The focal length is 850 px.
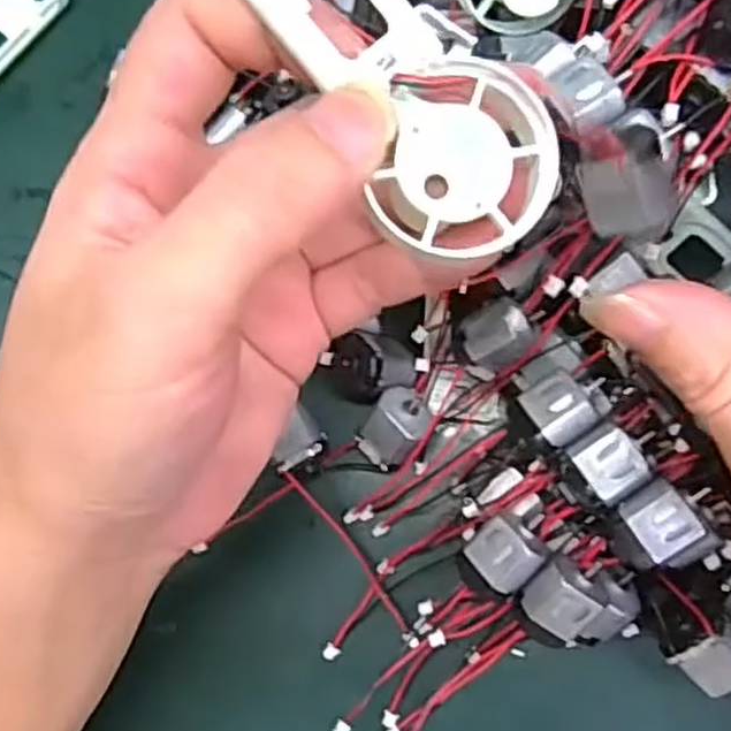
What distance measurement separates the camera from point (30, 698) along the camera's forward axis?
200 millimetres

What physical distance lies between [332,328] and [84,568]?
80 millimetres

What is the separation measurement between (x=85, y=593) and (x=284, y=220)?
0.097m

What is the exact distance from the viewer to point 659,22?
231 millimetres

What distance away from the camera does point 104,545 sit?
6.96 inches

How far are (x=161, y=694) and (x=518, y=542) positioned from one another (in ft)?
0.421

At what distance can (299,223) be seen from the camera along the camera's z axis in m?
0.155

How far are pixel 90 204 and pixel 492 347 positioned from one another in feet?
0.398

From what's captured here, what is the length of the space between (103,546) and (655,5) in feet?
0.643

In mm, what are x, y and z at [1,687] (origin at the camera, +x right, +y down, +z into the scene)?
(-85, 75, 194)

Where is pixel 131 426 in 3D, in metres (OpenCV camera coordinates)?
(-0.042, 0.011, 0.153)

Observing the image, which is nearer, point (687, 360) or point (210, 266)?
point (210, 266)

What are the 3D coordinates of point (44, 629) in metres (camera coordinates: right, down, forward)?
(-0.072, 0.059, 0.189)

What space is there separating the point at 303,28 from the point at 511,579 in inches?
6.11

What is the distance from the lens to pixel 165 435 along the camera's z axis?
15.7 cm

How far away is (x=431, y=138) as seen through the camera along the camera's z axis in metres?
0.181

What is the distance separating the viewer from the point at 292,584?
0.941 ft

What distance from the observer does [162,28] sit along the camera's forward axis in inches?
6.90

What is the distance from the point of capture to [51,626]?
190 millimetres
